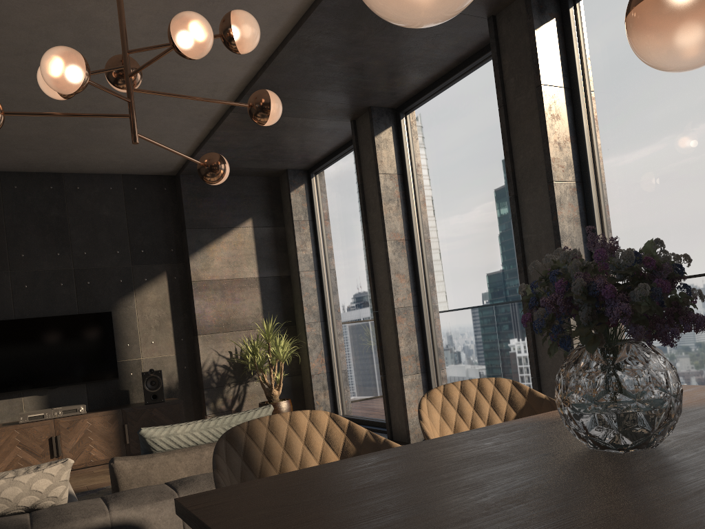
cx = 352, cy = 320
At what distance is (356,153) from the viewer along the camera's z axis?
5.67m

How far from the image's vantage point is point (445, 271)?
203 inches

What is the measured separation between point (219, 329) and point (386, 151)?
9.23 feet

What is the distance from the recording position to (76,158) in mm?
6007

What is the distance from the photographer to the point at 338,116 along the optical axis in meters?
5.55

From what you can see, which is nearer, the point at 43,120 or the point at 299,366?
the point at 43,120

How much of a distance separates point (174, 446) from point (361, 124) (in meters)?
4.10

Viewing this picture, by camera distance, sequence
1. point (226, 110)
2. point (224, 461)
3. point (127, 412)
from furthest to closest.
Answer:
1. point (127, 412)
2. point (226, 110)
3. point (224, 461)

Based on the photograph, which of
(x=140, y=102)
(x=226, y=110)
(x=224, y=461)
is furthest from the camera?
(x=226, y=110)

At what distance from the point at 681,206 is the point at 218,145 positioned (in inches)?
166

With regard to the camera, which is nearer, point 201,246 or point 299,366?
point 201,246

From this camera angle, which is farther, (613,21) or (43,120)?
(43,120)

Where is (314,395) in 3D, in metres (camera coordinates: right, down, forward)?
(-0.44, 0.86, 7.01)

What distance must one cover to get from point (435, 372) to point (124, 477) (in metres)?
3.62

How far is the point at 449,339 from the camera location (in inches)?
204

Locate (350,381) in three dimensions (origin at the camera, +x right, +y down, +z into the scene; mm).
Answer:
(-27, 685, 6829)

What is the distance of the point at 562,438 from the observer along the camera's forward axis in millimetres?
1246

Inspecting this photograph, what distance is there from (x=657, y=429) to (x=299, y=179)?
6.46 meters

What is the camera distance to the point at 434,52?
447cm

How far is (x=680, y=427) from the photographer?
1.22 metres

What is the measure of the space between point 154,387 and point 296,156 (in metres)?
2.87

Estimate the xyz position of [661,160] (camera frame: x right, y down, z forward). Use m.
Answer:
(1.73, -0.89, 3.39)

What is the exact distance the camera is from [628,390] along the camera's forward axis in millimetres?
1019
